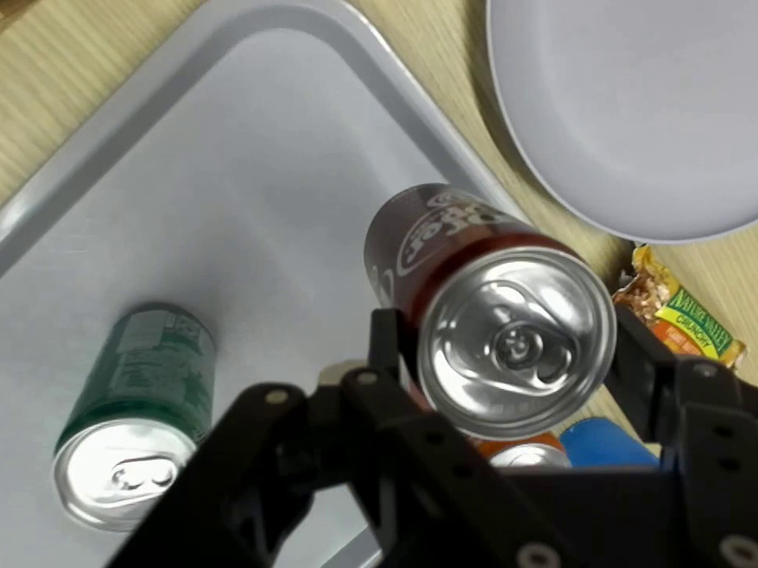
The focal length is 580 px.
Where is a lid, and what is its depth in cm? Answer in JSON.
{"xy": [517, 326], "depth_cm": 14.9}
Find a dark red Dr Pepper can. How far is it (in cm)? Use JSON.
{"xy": [500, 297], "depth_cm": 14.8}
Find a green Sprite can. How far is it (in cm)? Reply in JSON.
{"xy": [138, 424], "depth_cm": 21.4}
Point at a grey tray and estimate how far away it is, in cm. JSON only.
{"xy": [201, 203], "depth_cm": 29.1}
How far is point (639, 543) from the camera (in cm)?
7.9
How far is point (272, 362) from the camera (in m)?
0.331
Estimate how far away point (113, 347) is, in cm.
26.5
